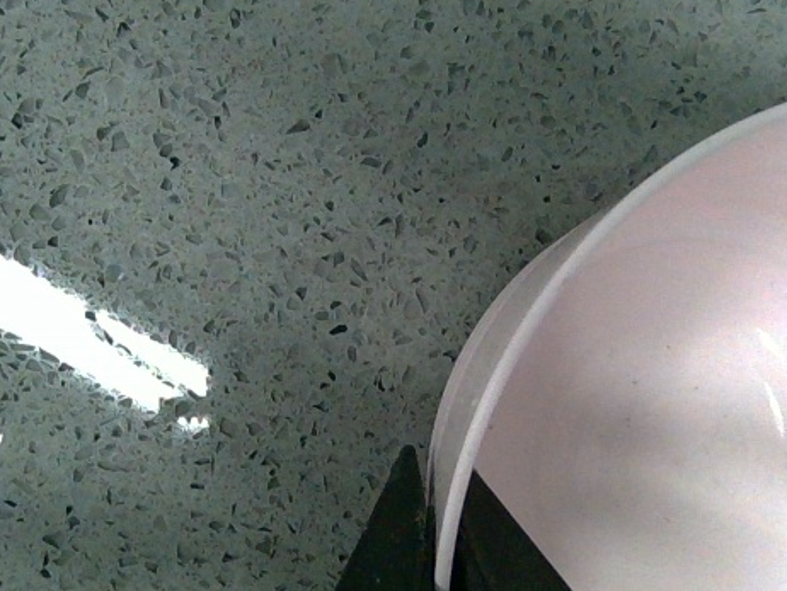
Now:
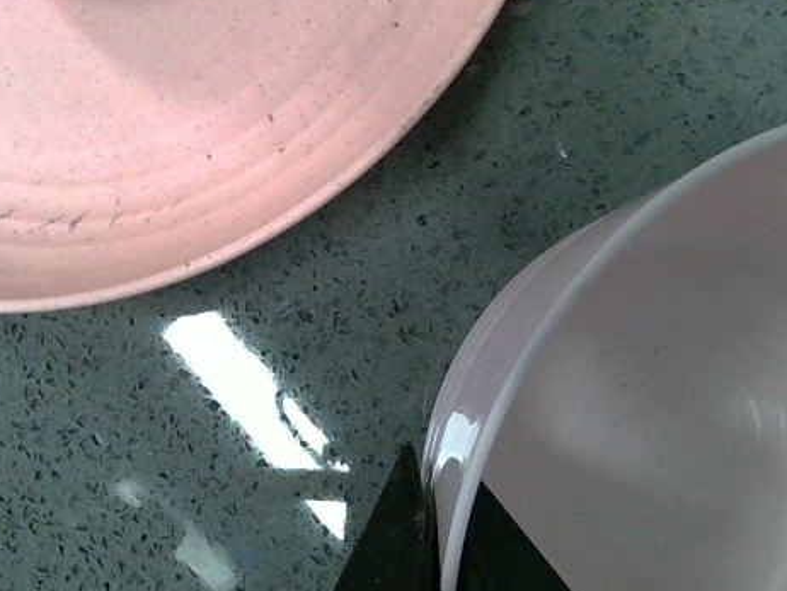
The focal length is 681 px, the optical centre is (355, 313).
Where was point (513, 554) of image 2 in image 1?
on the gripper
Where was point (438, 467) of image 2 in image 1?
on the gripper
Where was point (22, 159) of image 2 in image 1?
out of view
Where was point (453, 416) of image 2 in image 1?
moved
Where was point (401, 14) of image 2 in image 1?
out of view
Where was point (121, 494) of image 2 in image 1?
out of view
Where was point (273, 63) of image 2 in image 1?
out of view
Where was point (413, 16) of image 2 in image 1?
out of view
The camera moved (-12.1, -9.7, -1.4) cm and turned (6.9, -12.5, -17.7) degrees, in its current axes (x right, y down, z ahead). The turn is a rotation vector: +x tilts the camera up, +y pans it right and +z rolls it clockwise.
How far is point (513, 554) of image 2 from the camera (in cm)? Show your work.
Match in image 1: it moves with the camera, so can't triangulate
Depth by eye ~ 7.6 cm
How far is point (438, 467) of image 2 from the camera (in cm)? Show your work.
Match in image 1: it moves with the camera, so can't triangulate
Depth by eye ~ 9.0 cm
